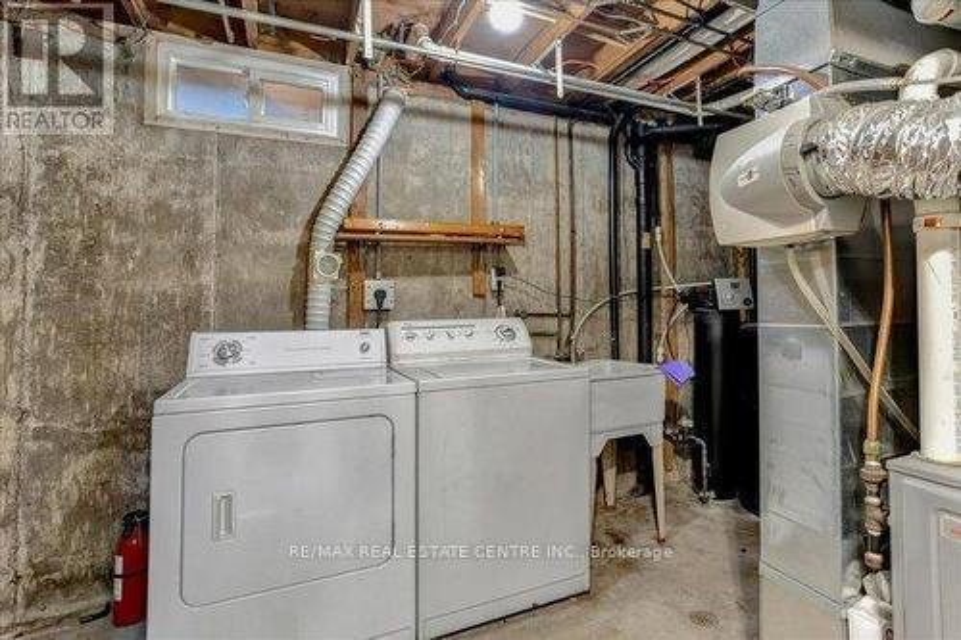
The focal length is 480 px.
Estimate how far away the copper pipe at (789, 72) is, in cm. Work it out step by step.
Opposite edges: (739, 68), (828, 83)
True span ≈ 28.4 cm
Span in pixels = √((828 - 739)² + (83 - 68)²) = 90 px
Distance = focal length · true span / span in pixels = 480 · 28.4 / 90 = 151.5 cm
